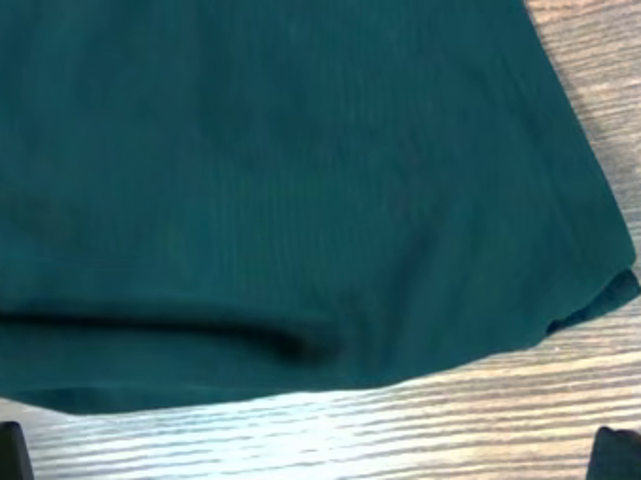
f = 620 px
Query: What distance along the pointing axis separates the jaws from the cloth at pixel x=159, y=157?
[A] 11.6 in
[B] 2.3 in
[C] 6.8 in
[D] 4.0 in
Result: [C]
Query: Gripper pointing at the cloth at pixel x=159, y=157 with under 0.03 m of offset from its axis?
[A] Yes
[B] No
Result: [B]
